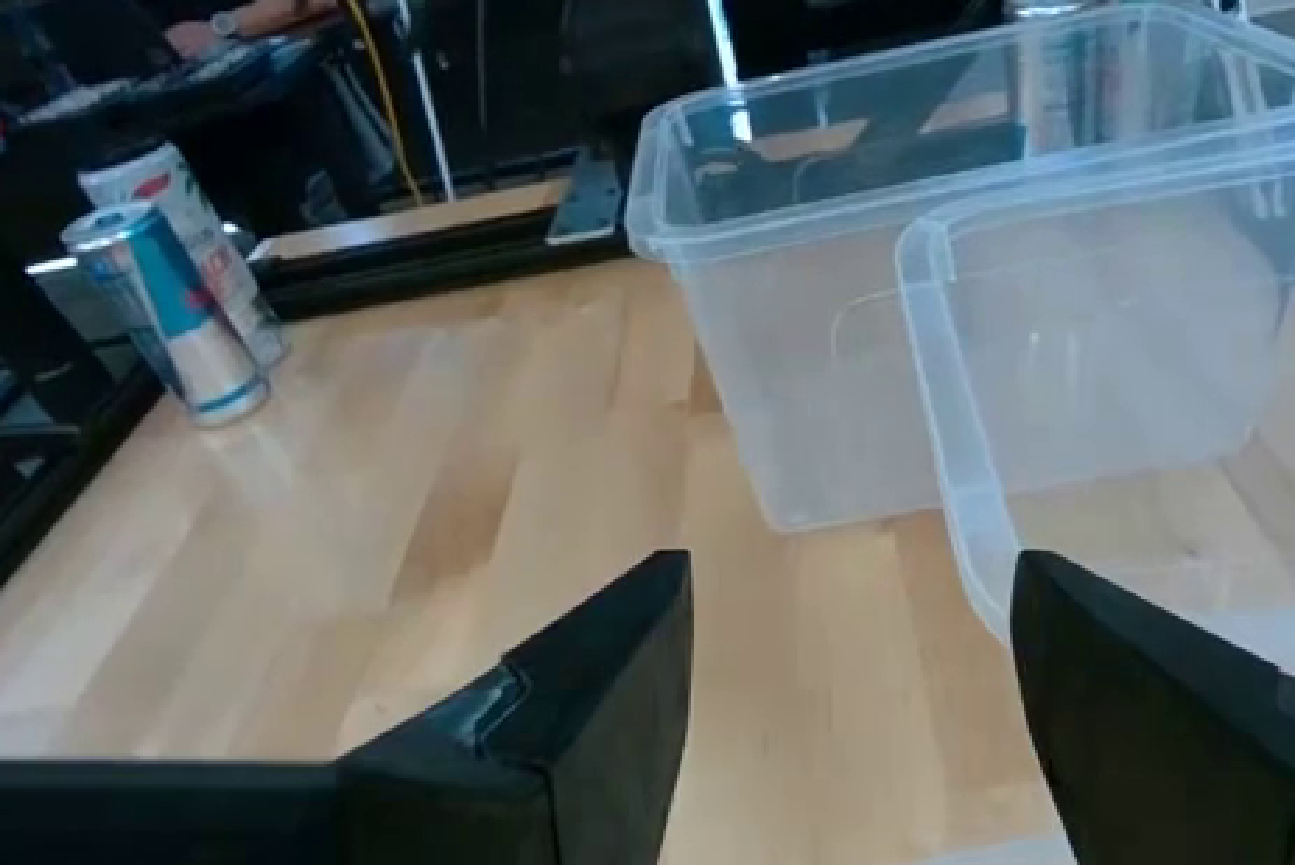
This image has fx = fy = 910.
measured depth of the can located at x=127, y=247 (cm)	51
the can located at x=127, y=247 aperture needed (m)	0.05
